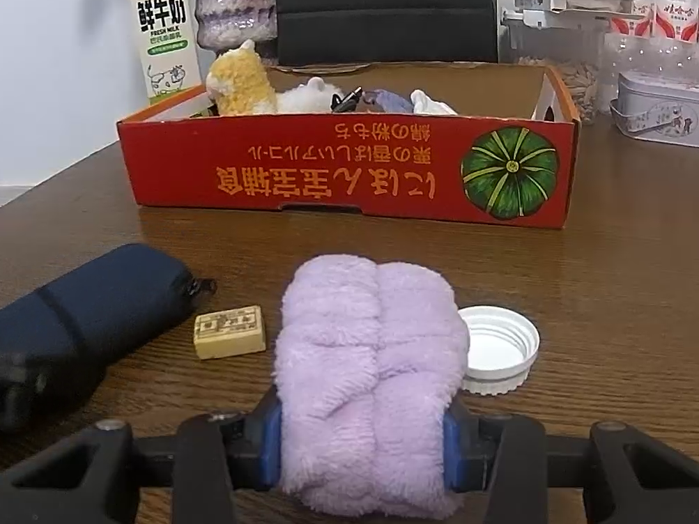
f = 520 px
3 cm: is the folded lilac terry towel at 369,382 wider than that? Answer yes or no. Yes.
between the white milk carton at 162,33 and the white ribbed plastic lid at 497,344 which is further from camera The white milk carton.
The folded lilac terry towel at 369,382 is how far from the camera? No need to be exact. 12 cm.
